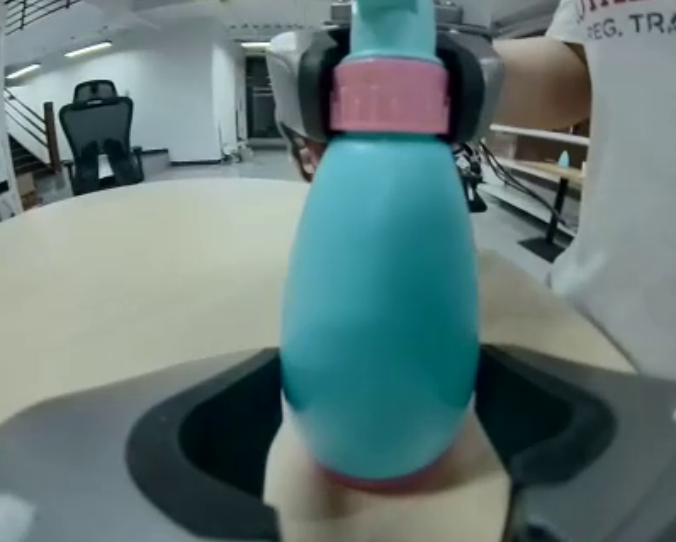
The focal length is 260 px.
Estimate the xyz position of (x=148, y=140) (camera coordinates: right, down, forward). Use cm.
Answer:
(-392.1, -243.0, 422.7)

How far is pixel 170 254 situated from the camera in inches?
11.56

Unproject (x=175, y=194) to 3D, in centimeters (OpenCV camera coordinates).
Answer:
(-34.1, -14.5, 48.1)

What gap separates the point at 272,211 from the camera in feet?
1.361

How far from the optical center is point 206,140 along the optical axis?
14.818 feet

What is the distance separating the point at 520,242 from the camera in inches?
80.79

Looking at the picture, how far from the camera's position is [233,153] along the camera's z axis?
4999 millimetres

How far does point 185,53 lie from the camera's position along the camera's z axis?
11.309 ft

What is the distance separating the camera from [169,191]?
49.8 centimetres

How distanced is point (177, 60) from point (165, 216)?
18.399ft

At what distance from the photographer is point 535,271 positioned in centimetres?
165.8

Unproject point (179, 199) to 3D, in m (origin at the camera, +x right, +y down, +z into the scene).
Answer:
(-0.313, -0.127, 0.455)

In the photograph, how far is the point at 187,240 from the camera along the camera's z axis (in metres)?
0.323
